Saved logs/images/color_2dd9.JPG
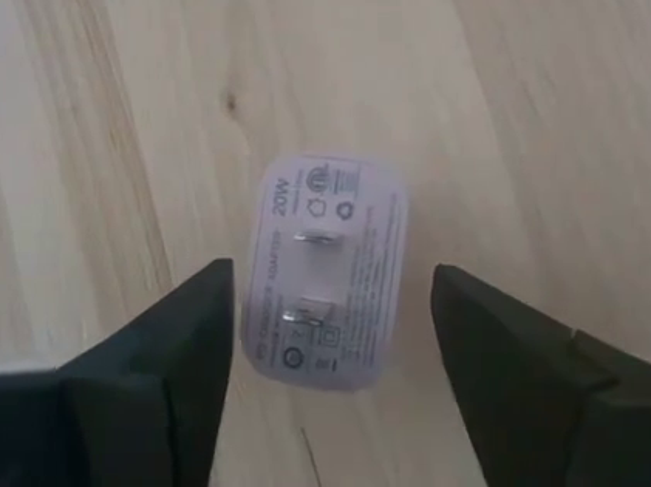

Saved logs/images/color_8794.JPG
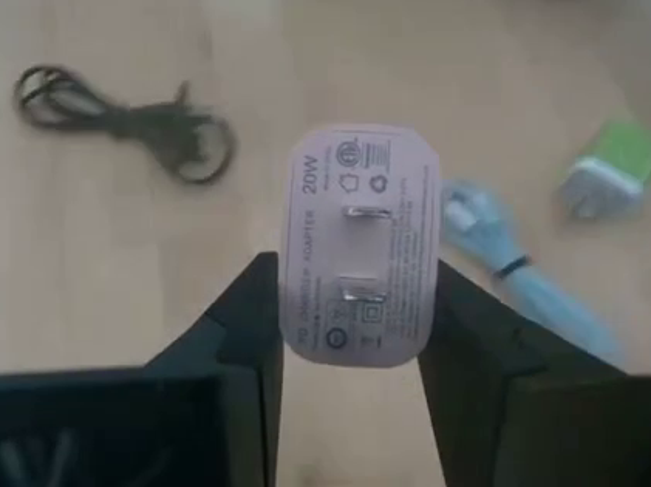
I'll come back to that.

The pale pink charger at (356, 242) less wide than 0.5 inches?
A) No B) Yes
A) No
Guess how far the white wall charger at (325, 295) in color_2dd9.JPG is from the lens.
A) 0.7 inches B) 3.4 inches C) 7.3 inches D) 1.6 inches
B) 3.4 inches
